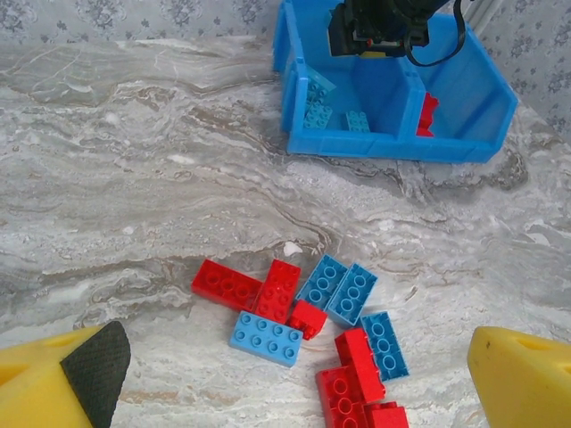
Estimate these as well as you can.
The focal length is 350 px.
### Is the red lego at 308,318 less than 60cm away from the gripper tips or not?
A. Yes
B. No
A. Yes

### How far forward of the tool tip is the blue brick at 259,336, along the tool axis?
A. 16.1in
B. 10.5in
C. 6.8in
C. 6.8in

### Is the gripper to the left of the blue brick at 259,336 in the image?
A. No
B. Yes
A. No

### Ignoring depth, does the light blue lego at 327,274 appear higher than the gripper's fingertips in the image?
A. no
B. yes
B. yes

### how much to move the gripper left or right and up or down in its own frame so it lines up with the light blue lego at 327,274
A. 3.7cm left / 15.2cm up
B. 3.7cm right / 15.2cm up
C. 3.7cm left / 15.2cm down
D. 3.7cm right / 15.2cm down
D. 3.7cm right / 15.2cm down

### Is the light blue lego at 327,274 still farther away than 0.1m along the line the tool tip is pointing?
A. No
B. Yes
B. Yes

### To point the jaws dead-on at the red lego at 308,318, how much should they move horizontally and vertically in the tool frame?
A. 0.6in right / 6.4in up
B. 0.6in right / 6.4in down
B. 0.6in right / 6.4in down

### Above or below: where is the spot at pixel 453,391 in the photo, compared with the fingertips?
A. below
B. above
A. below

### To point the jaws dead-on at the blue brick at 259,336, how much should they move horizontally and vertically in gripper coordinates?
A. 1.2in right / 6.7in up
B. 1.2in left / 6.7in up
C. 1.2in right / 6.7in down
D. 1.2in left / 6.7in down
D. 1.2in left / 6.7in down

